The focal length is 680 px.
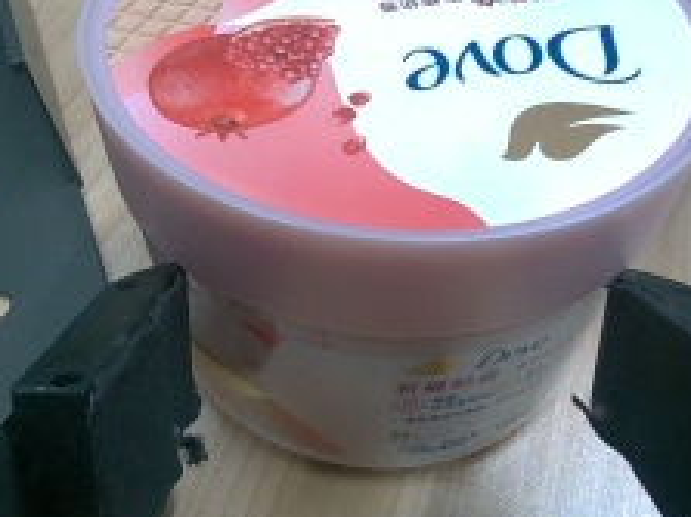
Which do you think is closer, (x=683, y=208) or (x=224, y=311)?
(x=224, y=311)

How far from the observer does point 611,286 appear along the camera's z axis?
0.09m

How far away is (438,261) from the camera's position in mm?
69

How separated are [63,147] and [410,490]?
12.1 cm

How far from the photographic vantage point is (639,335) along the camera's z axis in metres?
0.08

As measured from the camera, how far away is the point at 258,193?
0.242ft

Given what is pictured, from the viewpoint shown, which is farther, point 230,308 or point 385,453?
point 385,453

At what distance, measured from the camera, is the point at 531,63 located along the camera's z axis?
0.09 meters

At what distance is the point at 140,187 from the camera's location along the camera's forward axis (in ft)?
0.27

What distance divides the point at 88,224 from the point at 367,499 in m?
0.10

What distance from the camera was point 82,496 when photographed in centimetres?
6.4

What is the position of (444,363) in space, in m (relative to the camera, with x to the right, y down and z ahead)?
(0.012, 0.013, 0.084)

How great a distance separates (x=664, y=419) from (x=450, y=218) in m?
0.04

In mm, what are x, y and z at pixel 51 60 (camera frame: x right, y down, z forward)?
(-93, -62, 213)

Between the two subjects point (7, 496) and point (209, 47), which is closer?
point (7, 496)

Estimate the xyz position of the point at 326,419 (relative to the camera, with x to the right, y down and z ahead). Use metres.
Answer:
(-0.003, 0.024, 0.099)

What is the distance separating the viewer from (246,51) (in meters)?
0.09

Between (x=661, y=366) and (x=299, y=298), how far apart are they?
4.3cm

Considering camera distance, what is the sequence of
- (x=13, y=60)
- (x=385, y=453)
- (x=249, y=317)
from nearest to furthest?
(x=249, y=317) < (x=385, y=453) < (x=13, y=60)

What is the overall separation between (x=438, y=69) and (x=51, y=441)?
61mm

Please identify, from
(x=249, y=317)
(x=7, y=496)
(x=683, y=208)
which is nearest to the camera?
(x=7, y=496)

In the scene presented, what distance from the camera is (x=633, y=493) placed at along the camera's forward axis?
0.13 metres
